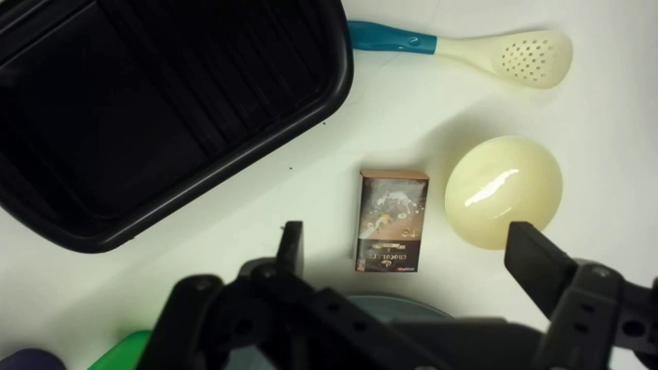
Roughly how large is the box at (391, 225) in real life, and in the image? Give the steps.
Physical size ≈ 7.5 cm
Edges: (388, 271), (395, 171)
Size in pixels = sqrt((395 - 388)^2 + (271 - 171)^2) = 100 px
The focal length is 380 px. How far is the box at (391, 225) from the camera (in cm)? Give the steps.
Distance = focal length * physical size / size in pixels = 380 * 7.5 / 100 = 28.5 cm
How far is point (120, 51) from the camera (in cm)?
25.0
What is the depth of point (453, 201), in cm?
27.3
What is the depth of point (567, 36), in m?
0.247
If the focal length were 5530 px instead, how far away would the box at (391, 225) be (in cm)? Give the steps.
Distance = focal length * physical size / size in pixels = 5530 * 7.5 / 100 = 414.8 cm
